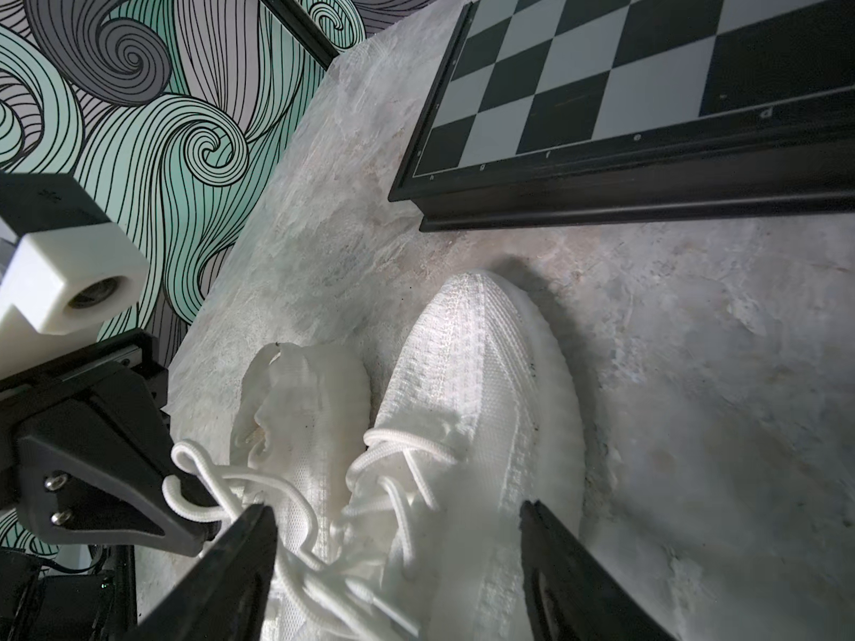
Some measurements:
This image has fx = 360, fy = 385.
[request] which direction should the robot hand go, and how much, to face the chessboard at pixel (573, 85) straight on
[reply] Right: 0.086 m, then up: 0.103 m.
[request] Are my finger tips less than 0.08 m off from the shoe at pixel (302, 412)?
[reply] No.
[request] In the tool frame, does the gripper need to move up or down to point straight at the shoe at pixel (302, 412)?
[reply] Down.
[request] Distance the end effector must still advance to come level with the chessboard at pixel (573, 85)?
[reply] 0.137 m.
